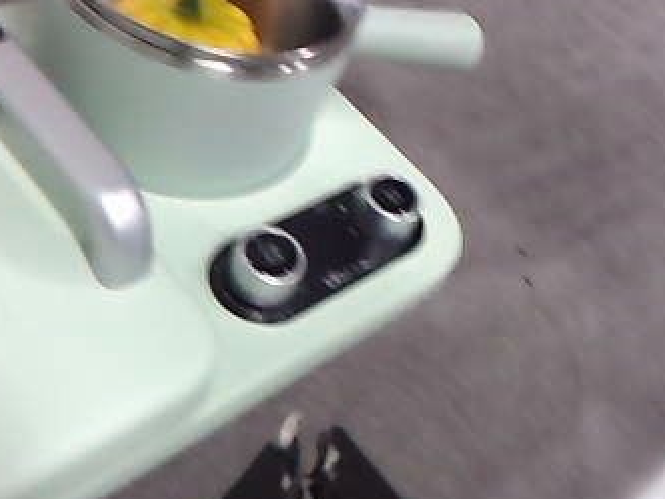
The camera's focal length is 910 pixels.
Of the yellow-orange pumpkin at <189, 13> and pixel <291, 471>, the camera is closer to pixel <291, 471>.
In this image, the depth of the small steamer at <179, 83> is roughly 39 cm.
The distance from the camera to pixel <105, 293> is 35 cm.
